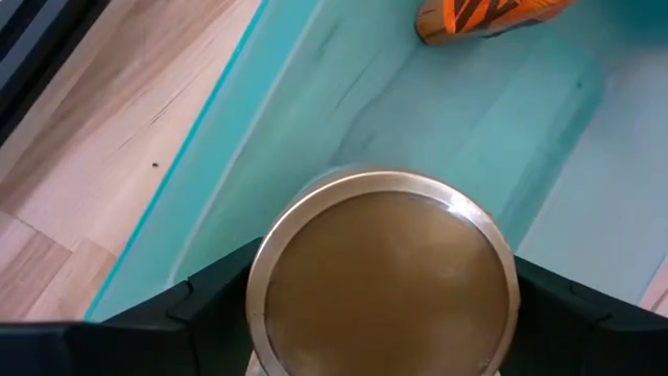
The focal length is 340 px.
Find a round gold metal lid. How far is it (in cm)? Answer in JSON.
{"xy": [383, 296], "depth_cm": 7.7}
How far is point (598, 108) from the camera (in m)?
0.199
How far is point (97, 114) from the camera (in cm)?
16.3
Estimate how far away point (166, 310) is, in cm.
6.1
